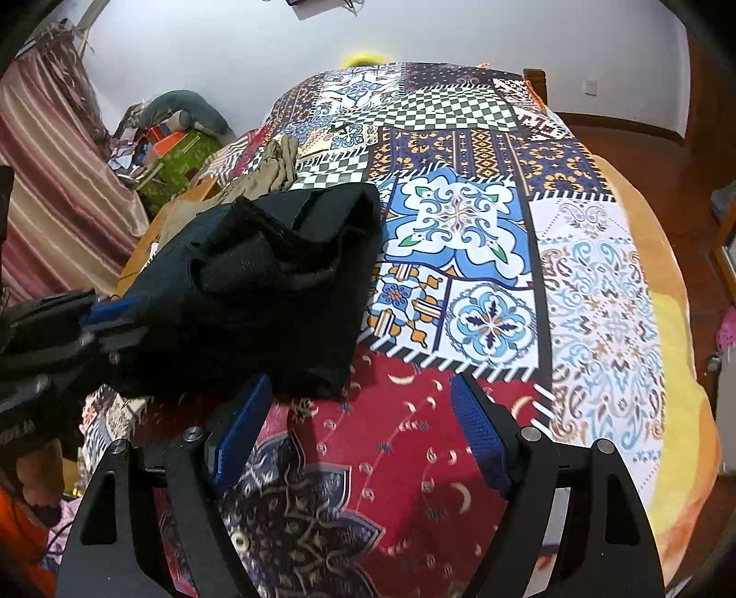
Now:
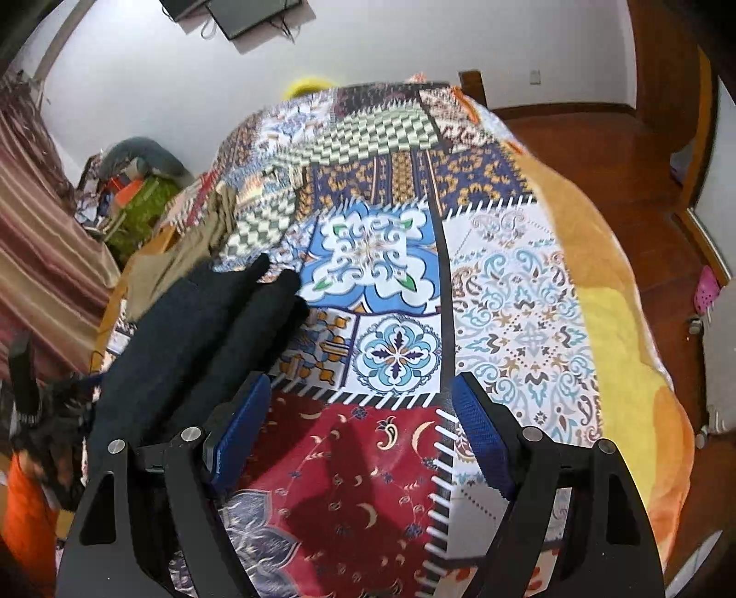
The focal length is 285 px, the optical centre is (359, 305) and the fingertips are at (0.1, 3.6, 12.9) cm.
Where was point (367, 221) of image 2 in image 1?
[456, 187]
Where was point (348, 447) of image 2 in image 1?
[444, 419]
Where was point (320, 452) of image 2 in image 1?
[414, 422]
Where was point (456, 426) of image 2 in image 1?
[552, 403]
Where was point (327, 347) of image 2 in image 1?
[419, 306]
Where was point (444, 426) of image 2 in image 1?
[541, 402]
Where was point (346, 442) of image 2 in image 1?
[441, 412]
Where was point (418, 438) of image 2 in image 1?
[517, 413]
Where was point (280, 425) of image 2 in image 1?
[364, 389]
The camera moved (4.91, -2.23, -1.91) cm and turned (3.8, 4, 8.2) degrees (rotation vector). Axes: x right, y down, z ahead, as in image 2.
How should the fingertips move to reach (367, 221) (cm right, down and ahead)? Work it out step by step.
Same point in image 1: (456, 187)
Lens distortion: too large to triangulate
Depth ≈ 26.5 cm
Right of the camera ≈ 0.7 cm
Down from the camera ≈ -8.0 cm
Offset = (right, down, depth) − fingertips = (0.7, -8.0, 26.5) − (0.1, 3.6, 12.9) = (0.6, -11.6, 13.6) cm
Is that point where the fingertips would close? no
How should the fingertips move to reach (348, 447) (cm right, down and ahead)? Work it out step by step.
Same point in image 1: (444, 419)
Lens distortion: too large to triangulate
Depth ≈ 15.0 cm
Right of the camera ≈ -0.6 cm
Down from the camera ≈ 8.2 cm
Offset = (right, down, depth) − fingertips = (-0.6, 8.2, 15.0) − (0.1, 3.6, 12.9) = (-0.7, 4.6, 2.1) cm
Is that point where the fingertips would close? no
